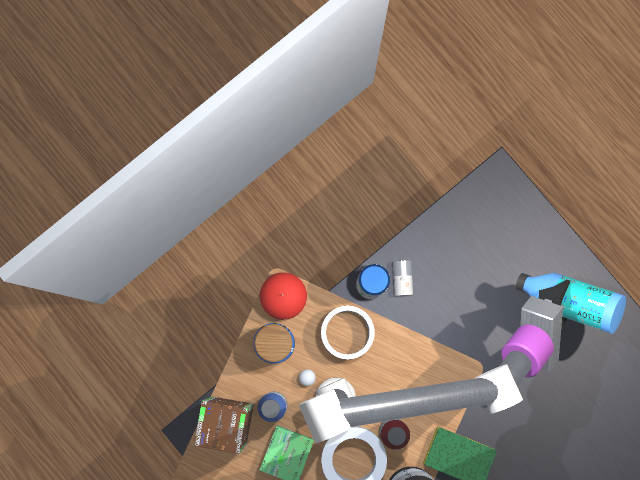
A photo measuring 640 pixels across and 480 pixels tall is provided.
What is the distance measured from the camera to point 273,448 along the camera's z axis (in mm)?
2038

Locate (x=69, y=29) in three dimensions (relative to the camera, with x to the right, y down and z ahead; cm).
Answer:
(-59.3, -49.8, 276.8)

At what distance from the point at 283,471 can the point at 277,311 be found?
27.9 cm

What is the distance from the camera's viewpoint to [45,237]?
6.108 ft

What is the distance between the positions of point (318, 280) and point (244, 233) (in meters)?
0.204

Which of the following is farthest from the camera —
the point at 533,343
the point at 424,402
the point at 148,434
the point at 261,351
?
the point at 148,434

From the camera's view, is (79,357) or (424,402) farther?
(79,357)

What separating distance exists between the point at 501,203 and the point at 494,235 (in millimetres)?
60

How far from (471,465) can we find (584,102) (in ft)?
3.538

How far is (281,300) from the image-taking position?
2017mm

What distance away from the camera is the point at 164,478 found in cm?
266.6

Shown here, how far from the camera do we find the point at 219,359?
2.692 m

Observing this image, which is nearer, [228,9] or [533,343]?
[533,343]

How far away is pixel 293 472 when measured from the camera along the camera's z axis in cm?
203.4

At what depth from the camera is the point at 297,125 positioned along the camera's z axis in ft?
8.300

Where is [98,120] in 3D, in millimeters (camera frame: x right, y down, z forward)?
(-520, -281, 2747)

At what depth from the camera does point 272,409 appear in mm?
1934
